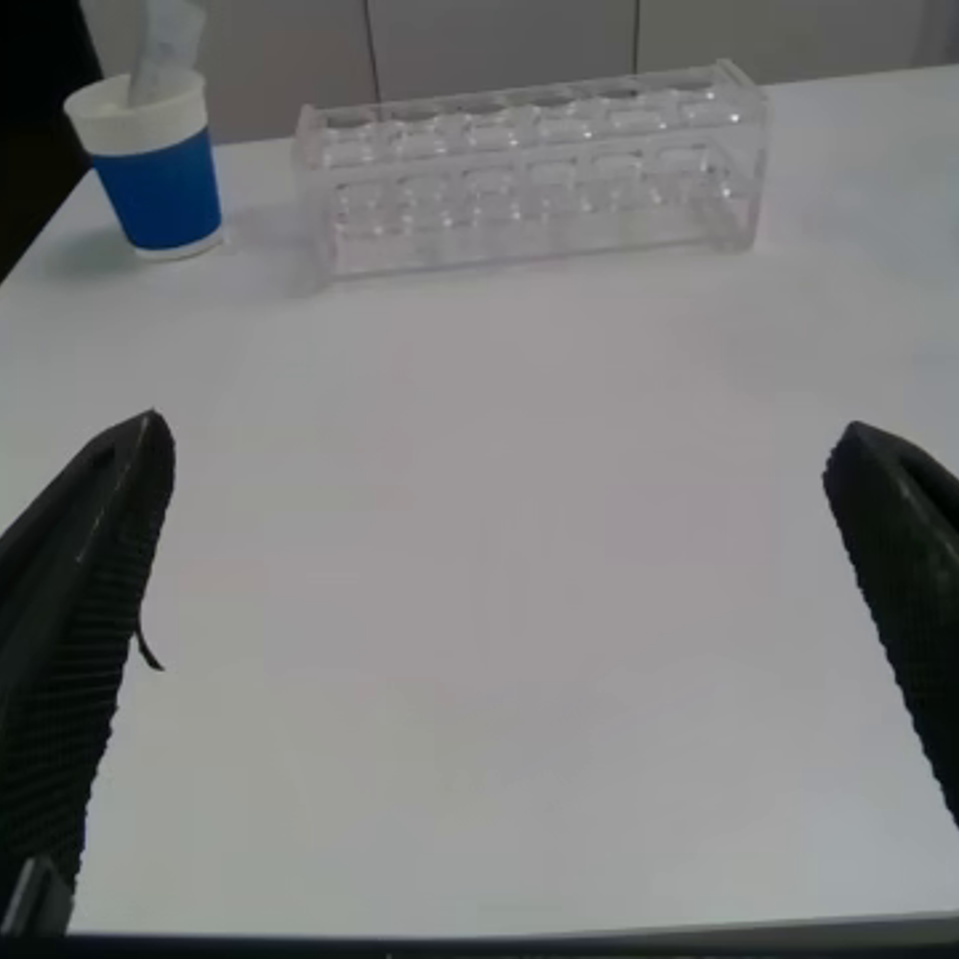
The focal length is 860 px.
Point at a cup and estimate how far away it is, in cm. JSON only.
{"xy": [147, 142], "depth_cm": 46.7}
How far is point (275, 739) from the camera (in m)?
0.263
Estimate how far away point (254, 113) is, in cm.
127.4
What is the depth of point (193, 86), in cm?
47.3
